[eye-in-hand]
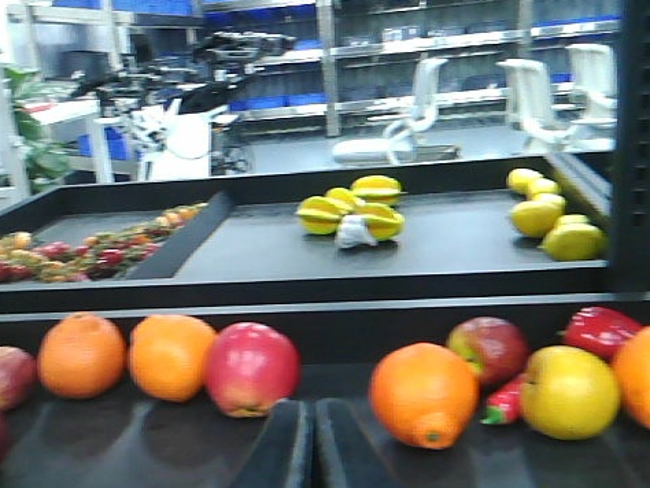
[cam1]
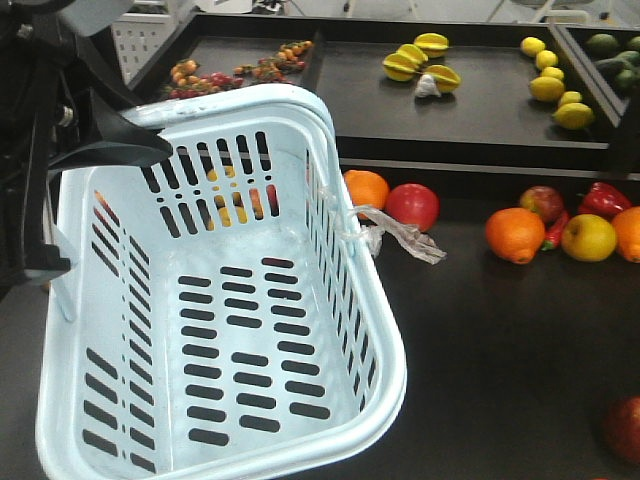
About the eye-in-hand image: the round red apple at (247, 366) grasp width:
92 millimeters.
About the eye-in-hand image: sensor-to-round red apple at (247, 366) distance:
655 millimeters.
